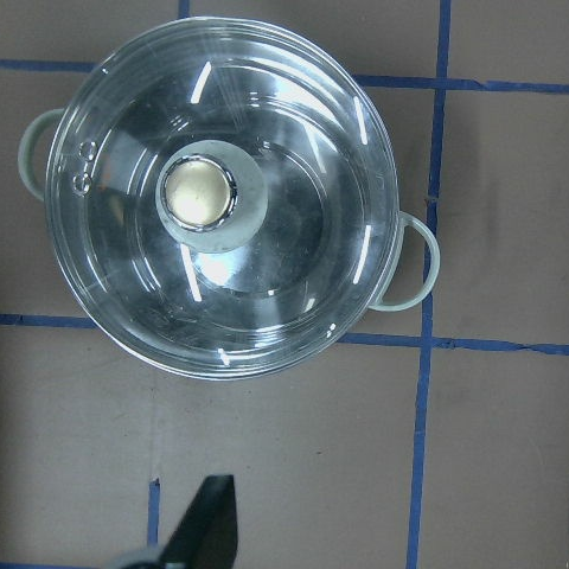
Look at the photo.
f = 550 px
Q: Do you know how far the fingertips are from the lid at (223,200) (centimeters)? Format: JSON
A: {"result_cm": 20.6}
